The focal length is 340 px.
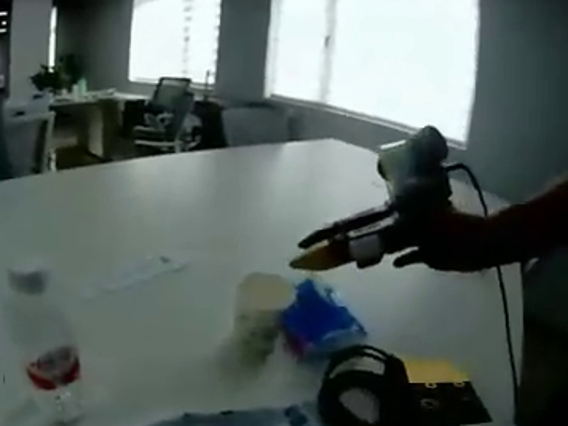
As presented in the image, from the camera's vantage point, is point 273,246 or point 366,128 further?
point 366,128

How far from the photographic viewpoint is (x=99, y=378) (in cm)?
29.6

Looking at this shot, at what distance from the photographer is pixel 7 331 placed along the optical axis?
303 mm

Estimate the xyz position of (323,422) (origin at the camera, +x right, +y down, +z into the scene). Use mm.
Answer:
(52, 210, 298)

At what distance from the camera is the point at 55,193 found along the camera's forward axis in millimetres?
690

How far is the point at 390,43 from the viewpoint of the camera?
2.085m

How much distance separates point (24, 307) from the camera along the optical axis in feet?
0.592

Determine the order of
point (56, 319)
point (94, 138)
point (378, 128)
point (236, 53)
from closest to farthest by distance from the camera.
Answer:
1. point (56, 319)
2. point (378, 128)
3. point (236, 53)
4. point (94, 138)

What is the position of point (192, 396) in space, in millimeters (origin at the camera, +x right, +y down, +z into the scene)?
(-86, 195, 311)

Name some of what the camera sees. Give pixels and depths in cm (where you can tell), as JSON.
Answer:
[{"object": "water bottle", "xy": [43, 339]}, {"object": "black cable coil", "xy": [358, 378]}, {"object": "blue packet", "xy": [319, 319], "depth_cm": 42.5}, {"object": "white power strip", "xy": [134, 272], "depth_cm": 48.7}, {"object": "white table", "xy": [236, 195], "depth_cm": 84.8}, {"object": "paper cup", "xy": [259, 311], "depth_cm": 36.2}]

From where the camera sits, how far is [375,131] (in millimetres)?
2298

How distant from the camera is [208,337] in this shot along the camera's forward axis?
1.302ft

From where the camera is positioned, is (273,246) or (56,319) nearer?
(56,319)

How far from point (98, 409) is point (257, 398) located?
0.168m

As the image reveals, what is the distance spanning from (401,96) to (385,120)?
212 millimetres

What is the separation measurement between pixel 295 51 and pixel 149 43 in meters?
2.367

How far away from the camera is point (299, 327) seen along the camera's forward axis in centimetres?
42.3

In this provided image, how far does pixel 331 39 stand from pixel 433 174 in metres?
2.451
